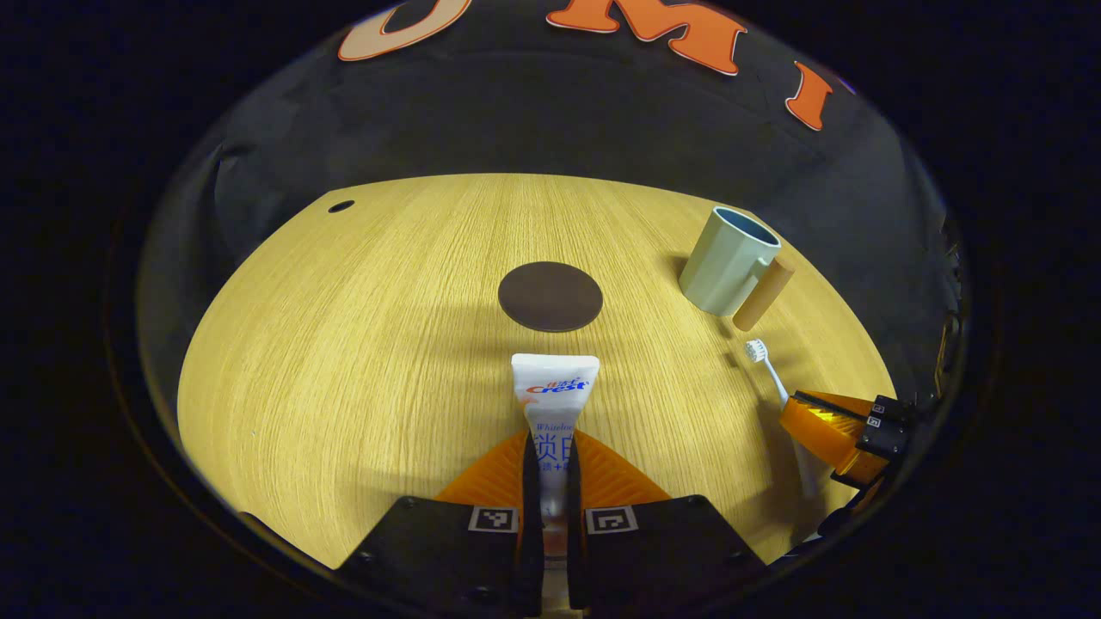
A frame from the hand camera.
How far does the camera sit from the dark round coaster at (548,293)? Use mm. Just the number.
251
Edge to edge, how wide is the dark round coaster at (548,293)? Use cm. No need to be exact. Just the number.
10
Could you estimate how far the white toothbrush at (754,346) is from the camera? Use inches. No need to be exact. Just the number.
7
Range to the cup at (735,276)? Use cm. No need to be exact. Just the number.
22
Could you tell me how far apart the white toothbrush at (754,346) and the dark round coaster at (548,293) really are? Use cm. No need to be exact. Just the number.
19
